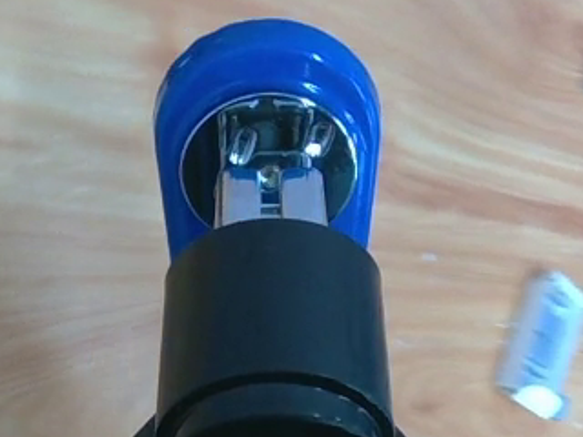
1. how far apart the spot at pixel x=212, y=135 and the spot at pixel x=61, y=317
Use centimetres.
13.6 cm
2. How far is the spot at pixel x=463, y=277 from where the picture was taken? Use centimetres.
35.5 cm
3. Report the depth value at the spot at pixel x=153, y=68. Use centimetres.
26.2 cm
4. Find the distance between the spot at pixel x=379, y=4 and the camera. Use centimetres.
32.6 cm
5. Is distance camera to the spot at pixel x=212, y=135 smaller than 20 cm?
yes
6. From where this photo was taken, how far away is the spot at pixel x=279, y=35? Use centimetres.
12.3 cm
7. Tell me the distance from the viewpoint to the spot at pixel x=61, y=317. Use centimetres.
24.0 cm
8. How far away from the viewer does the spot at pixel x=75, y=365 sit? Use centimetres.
24.3 cm
